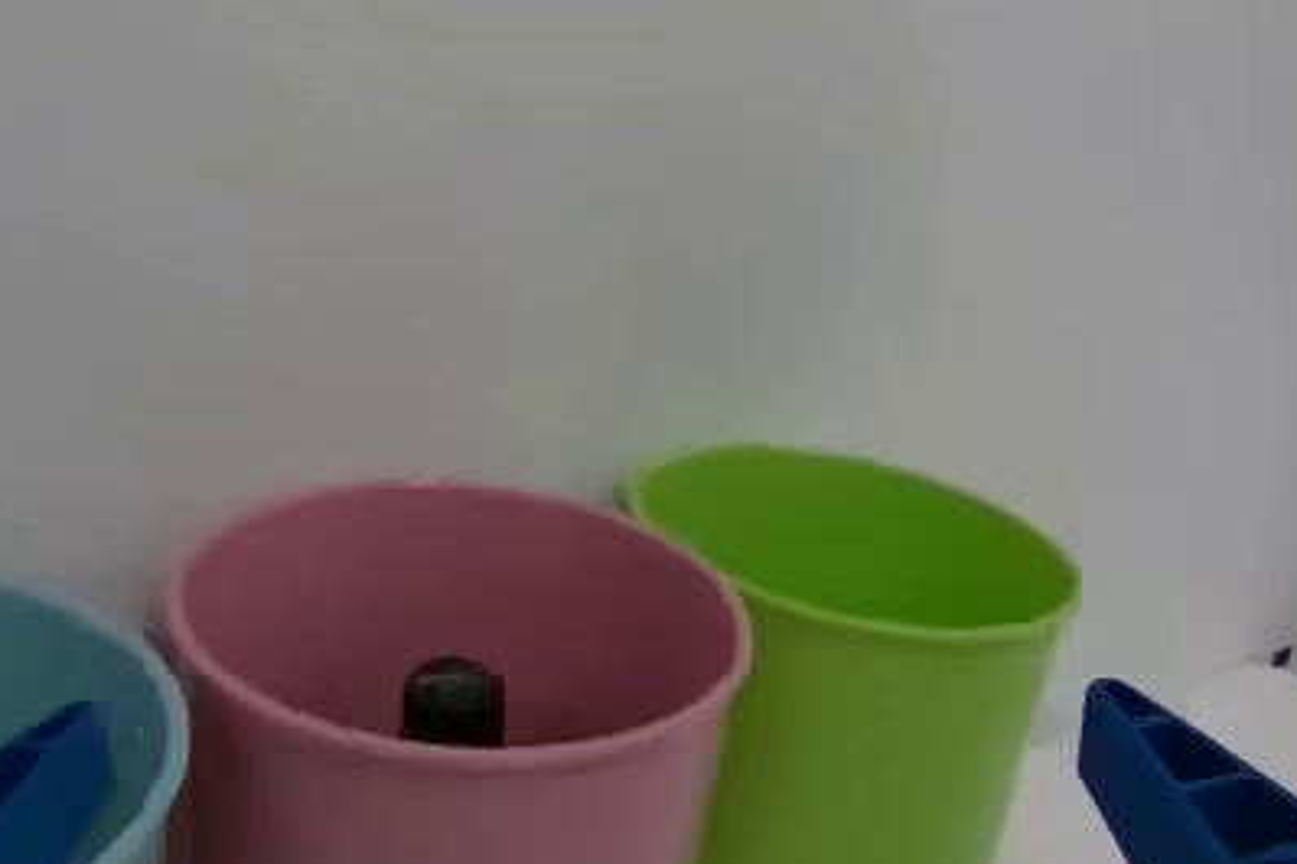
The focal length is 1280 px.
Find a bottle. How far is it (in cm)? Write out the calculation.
Location: (451, 699)
Opposite edges: (405, 700), (503, 700)
Apparent size = 503 - 405 = 98 px
True size ~ 2.9 cm
Depth = focal length * true size / apparent size = 1280 * 2.9 / 98 = 37.9 cm
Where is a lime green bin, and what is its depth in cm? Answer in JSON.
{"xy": [881, 728], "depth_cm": 39.9}
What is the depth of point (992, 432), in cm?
63.3
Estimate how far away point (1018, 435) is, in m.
0.65
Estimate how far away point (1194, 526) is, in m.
0.79
